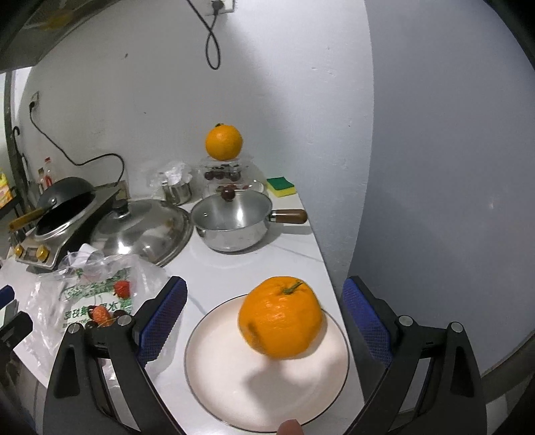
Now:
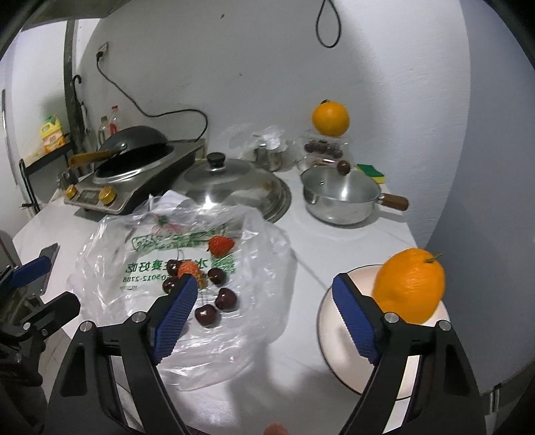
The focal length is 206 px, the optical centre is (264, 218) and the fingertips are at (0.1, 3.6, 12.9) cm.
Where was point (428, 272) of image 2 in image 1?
[284, 306]
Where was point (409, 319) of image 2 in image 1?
[276, 354]
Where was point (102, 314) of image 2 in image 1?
[49, 355]
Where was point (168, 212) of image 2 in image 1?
[81, 265]
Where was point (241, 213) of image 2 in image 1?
[131, 261]
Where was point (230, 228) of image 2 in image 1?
[130, 272]
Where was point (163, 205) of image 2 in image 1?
[78, 259]
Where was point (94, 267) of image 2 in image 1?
[37, 318]
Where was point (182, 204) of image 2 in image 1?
[90, 257]
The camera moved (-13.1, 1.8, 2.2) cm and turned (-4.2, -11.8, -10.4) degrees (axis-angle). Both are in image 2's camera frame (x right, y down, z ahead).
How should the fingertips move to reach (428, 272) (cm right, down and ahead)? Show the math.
Match in image 1: (284, 306)
Lens distortion: too large to triangulate
Estimated depth ≈ 15.8 cm
Right of the camera ≈ 17.0 cm
Down from the camera ≈ 5.6 cm
Offset = (right, down, depth) − fingertips = (17.0, 5.6, 15.8) − (0.1, 3.6, 12.9) = (16.9, 2.0, 2.9) cm
Is that point where the fingertips would close? no
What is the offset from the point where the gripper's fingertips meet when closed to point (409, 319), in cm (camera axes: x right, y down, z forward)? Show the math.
Match in image 1: (276, 354)
Lens distortion: too large to triangulate
Estimated depth ≈ 15.8 cm
Right of the camera ≈ 15.3 cm
Down from the camera ≈ 10.6 cm
Offset = (right, down, depth) − fingertips = (15.3, 10.6, 15.8) − (0.1, 3.6, 12.9) = (15.2, 7.0, 2.9) cm
Is that point where the fingertips would close? no
